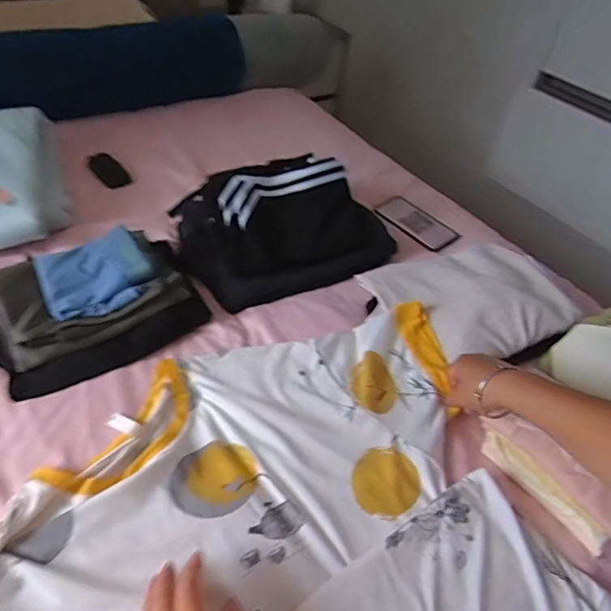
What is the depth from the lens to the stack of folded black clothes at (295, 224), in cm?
83.7
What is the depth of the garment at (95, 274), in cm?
69.9
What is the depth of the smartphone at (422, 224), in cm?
98.5
